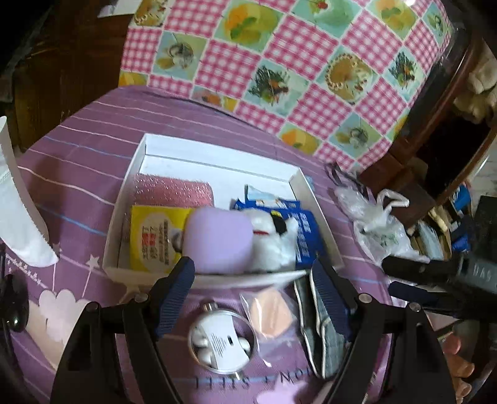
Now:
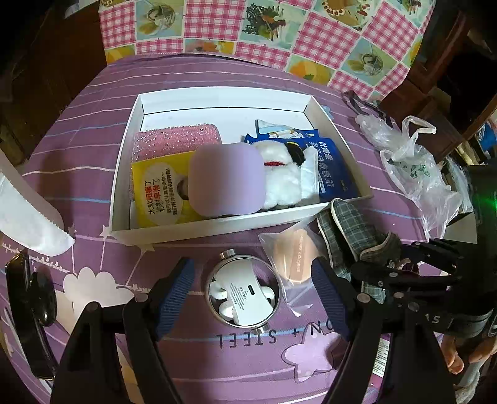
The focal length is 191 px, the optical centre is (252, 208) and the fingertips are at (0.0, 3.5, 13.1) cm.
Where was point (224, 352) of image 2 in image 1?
[199, 392]
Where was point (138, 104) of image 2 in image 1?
[143, 143]
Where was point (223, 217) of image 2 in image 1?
[210, 275]
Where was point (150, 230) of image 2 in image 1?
[141, 273]
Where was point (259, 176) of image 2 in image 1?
[247, 243]
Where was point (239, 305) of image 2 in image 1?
[219, 352]
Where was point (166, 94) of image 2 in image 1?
[169, 142]
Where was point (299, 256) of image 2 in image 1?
[273, 314]
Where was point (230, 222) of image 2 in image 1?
[216, 280]
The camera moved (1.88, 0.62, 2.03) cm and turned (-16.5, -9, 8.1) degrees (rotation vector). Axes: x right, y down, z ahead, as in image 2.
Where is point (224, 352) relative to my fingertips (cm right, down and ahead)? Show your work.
Match in image 1: (199, 392)
Lens distortion: too large to triangulate
Depth by eye ≈ 12.9 cm
Right of the camera ≈ -2.5 cm
Down from the camera ≈ 12.4 cm
Offset = (right, down, depth) - fingertips = (-2.5, 12.4, 12.9) - (0.0, 3.5, 13.1) = (-2.5, 8.9, -0.2) cm
Between the fingers? no
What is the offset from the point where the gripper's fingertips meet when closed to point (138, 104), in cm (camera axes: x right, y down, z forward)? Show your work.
Match in image 1: (143, 143)
Lens distortion: too large to triangulate
Depth by eye ≈ 18.9 cm
Right of the camera ≈ -14.9 cm
Down from the camera ≈ -13.6 cm
Offset = (right, down, depth) - fingertips = (-14.9, -13.6, 18.9) - (0.0, 3.5, 13.1) = (-14.9, -17.1, 5.8) cm
Between the fingers? no
